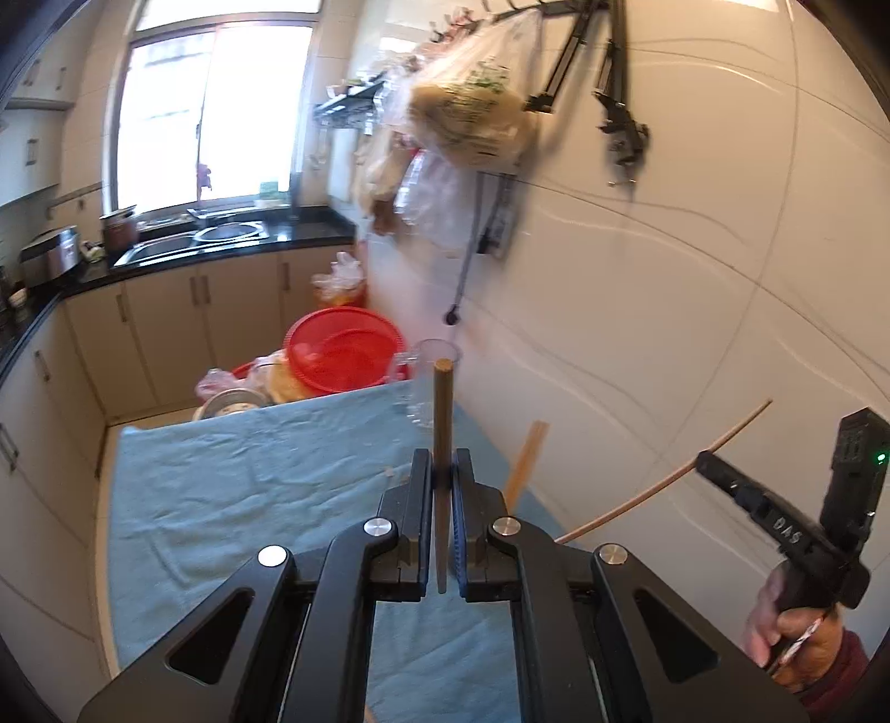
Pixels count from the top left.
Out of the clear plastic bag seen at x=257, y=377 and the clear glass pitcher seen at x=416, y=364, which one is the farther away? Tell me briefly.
Looks like the clear plastic bag.
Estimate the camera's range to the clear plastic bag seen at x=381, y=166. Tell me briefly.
Estimated at 84.1 cm.
